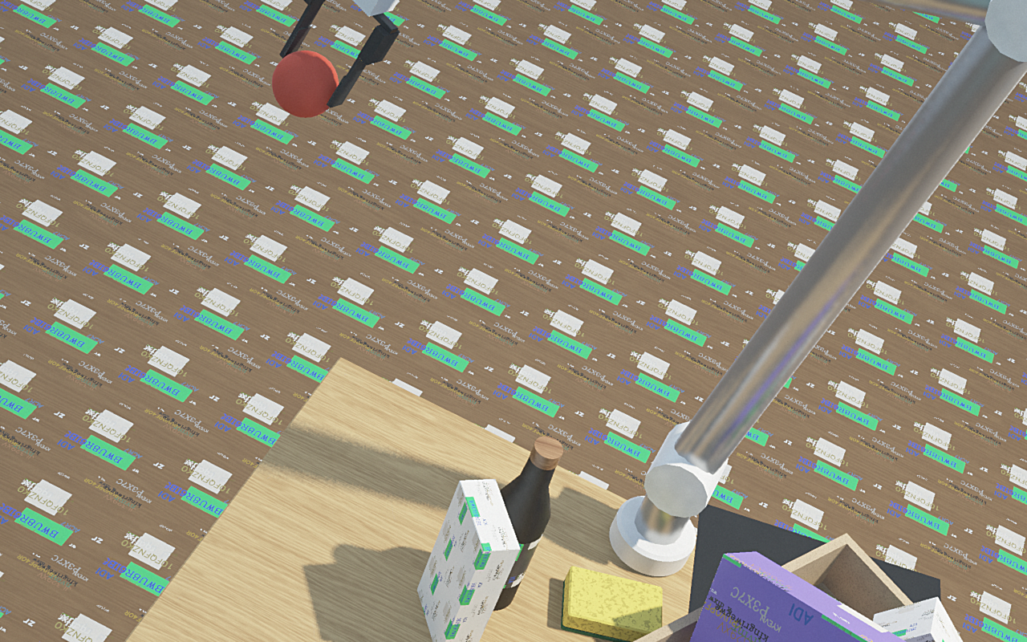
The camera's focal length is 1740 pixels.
1. Which is further into the scene, point [128, 618] or the sponge near [609, 606]?
point [128, 618]
2. Please report the distance between the lens and point [188, 350]. Answer in m.
3.27m
3. Report the point-to-point distance between point [631, 584] and the box near [468, 563]. Answer in m.
0.26m
4. the depth at point [477, 618]? Answer in m.
1.76m
